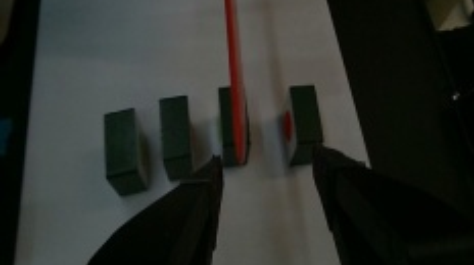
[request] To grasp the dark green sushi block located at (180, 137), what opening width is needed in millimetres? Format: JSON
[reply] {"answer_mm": 17}
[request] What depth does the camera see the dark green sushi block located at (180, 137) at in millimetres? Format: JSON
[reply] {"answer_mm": 205}
